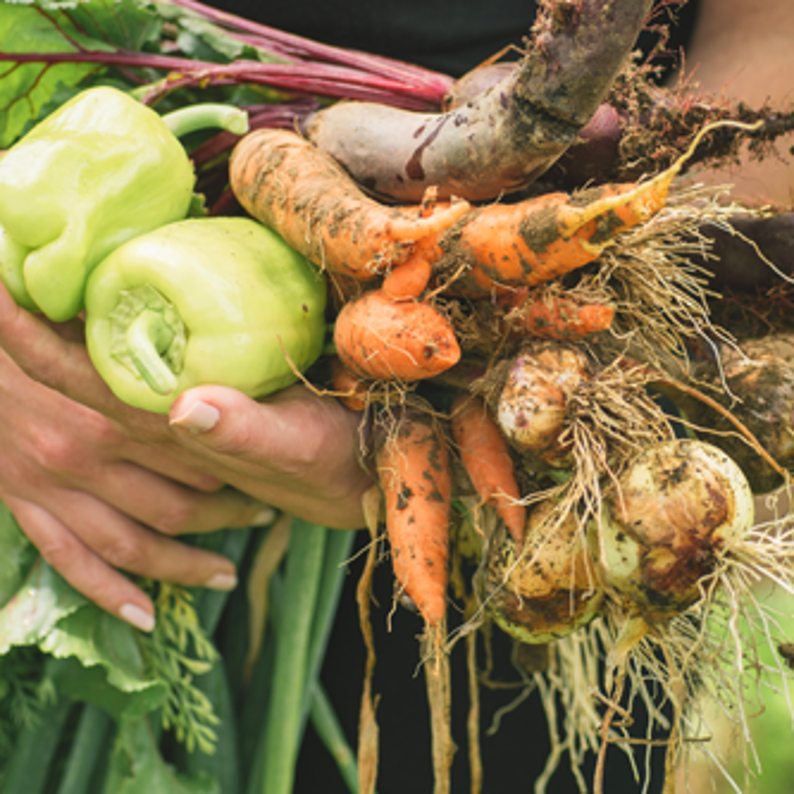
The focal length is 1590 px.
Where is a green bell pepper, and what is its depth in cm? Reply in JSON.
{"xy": [84, 191], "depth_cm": 60.3}
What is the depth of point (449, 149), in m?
0.62
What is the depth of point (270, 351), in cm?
61.5
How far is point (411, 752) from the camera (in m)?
0.81
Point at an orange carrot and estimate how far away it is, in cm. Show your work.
Location: (540, 237)
Edge pixels: (435, 270), (666, 194)
Size in pixels = √((666 − 435)² + (270 − 194)²) = 243 px
True size ≈ 9.4 cm
Depth = focal length × true size / size in pixels = 1590 × 9.4 / 243 = 61.5 cm
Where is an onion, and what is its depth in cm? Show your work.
Location: (671, 523)
Edge pixels: (628, 602), (716, 449)
Size in pixels = √((716 − 628)² + (602 − 449)²) = 177 px
True size ≈ 6.6 cm
Depth = focal length × true size / size in pixels = 1590 × 6.6 / 177 = 59.3 cm
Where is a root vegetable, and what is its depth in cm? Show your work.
Location: (327, 208)
Edge pixels: (232, 160), (413, 249)
Size in pixels = √((413 − 232)² + (249 − 160)²) = 202 px
True size ≈ 7.9 cm
Depth = focal length × true size / size in pixels = 1590 × 7.9 / 202 = 62.2 cm
